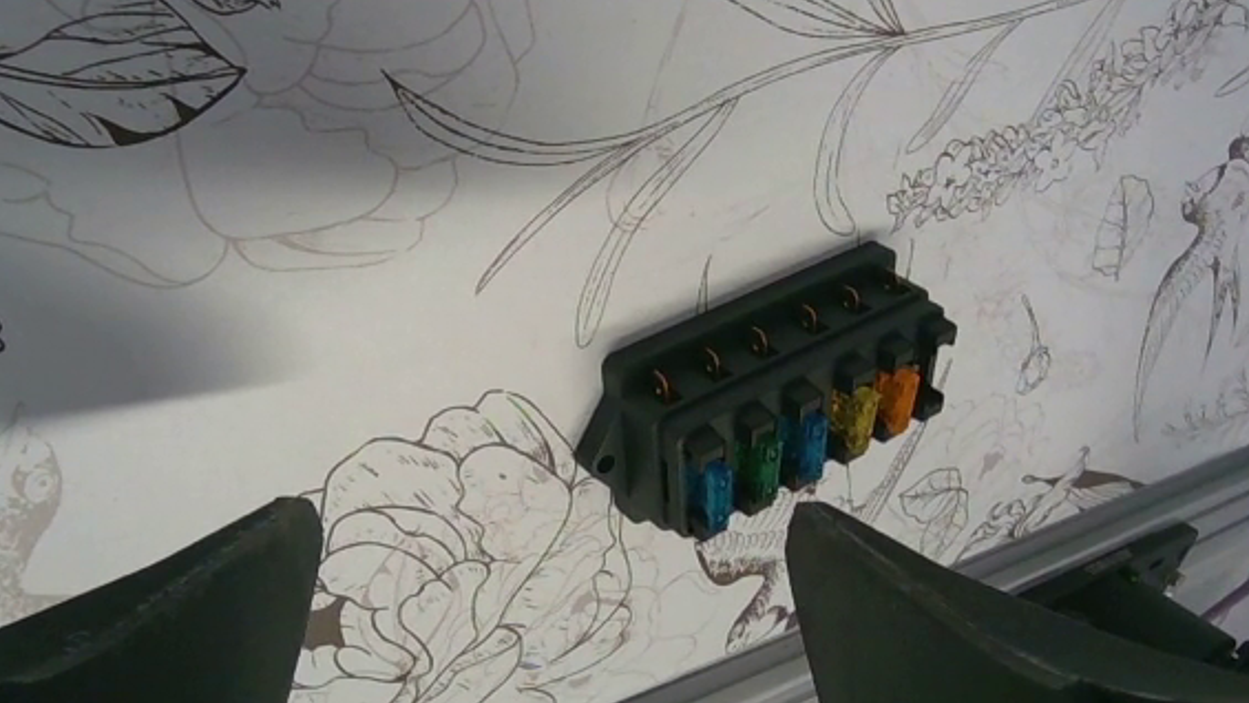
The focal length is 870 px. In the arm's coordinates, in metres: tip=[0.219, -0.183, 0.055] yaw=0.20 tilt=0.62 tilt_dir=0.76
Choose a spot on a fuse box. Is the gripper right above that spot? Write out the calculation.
Fuse box: pixel (730, 407)
Going straight down, the gripper lands at: (406, 385)
Gap right in the picture ≈ 0.070 m
Gap up in the picture ≈ -0.013 m
Picture right, in the arm's axes = (cos(yaw), sin(yaw)) = (cos(0.20), sin(0.20)) = (0.980, 0.199)
Picture up, in the arm's axes = (-sin(yaw), cos(yaw)) = (-0.199, 0.980)
Move = gap right × picture right + gap up × picture up = 0.070 × (0.980, 0.199) + (-0.013) × (-0.199, 0.980) = (0.071, 0.001) m
New position = tip + move = (0.219, -0.183) + (0.071, 0.001) = (0.290, -0.182) m
Distance to move = √(0.071² + 0.001²) = 0.071 m
Lined up (within 0.02 m)? 0.071 ≥ 0.02, so no
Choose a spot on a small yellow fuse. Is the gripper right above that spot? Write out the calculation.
Small yellow fuse: pixel (854, 410)
Going straight down, the gripper lands at: (406, 385)
Gap right in the picture ≈ 0.105 m
Gap up in the picture ≈ -0.021 m
Picture right, in the arm's axes = (cos(yaw), sin(yaw)) = (cos(0.20), sin(0.20)) = (0.980, 0.199)
Picture up, in the arm's axes = (-sin(yaw), cos(yaw)) = (-0.199, 0.980)
Move = gap right × picture right + gap up × picture up = 0.105 × (0.980, 0.199) + (-0.021) × (-0.199, 0.980) = (0.107, 0.000) m
New position = tip + move = (0.219, -0.183) + (0.107, 0.000) = (0.326, -0.183) m
Distance to move = √(0.107² + 0.000²) = 0.107 m
Lined up (within 0.02 m)? 0.107 ≥ 0.02, so no
